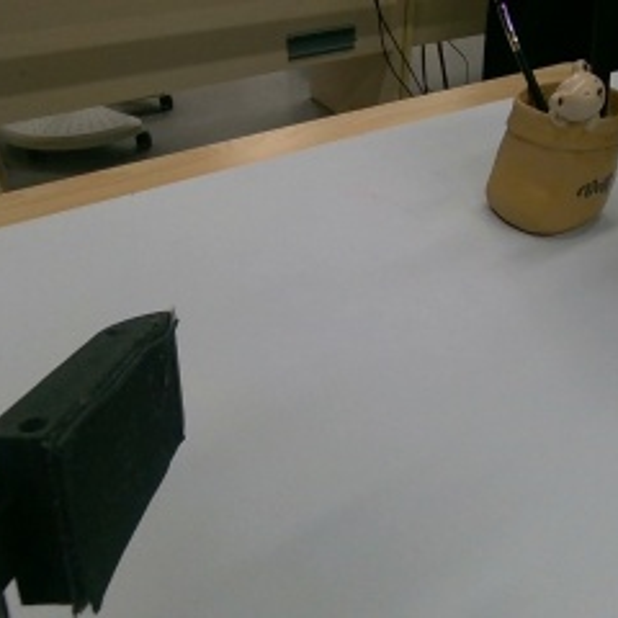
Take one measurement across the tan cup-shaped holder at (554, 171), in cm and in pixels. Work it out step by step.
Physical size: about 7.6 cm
Edges: (504, 138), (617, 175)
Apparent size = sqrt((617 - 504)^2 + (175 - 138)^2) = 119 px
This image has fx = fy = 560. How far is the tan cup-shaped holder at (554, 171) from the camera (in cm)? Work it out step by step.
Distance from the camera = focal length * physical size / apparent size = 560 * 7.6 / 119 = 35.8 cm
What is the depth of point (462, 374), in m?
0.277
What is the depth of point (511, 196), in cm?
36.7
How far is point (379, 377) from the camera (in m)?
0.275
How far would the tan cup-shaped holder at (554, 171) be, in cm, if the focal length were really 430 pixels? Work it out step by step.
Distance from the camera = focal length * physical size / apparent size = 430 * 7.6 / 119 = 27.5 cm
